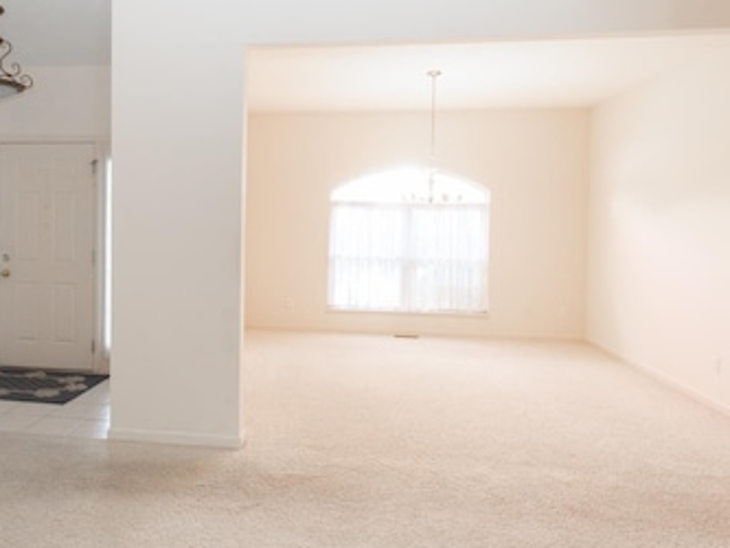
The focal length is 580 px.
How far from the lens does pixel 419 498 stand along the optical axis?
3.01 meters

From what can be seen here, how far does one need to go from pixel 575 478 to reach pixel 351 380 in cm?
209

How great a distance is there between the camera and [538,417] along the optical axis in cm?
433

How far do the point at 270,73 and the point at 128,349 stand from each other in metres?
2.91

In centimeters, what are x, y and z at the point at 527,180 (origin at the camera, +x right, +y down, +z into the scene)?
(185, -113, 700)

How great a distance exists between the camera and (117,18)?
3.09 meters

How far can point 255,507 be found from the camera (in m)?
2.78

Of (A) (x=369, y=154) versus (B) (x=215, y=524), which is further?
(A) (x=369, y=154)

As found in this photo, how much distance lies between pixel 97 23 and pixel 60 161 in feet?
4.39

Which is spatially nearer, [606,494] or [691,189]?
[606,494]

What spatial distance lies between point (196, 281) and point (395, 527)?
164 centimetres

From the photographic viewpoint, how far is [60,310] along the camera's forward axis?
481cm

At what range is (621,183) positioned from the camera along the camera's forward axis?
6.26m

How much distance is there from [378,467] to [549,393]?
214 centimetres

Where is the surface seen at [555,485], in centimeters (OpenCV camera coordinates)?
(95, 107, 327)

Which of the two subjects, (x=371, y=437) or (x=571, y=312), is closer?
(x=371, y=437)

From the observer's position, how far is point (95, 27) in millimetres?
3944

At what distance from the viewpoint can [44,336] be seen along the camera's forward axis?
483 cm

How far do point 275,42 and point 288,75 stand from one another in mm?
2088

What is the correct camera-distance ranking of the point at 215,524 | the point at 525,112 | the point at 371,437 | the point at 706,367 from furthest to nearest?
the point at 525,112 > the point at 706,367 > the point at 371,437 > the point at 215,524

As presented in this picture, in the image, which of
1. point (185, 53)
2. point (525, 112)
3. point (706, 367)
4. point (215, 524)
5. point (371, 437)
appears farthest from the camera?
point (525, 112)

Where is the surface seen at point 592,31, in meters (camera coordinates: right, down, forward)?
(1.18, -1.30, 3.13)

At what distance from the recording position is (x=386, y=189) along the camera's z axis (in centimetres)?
722
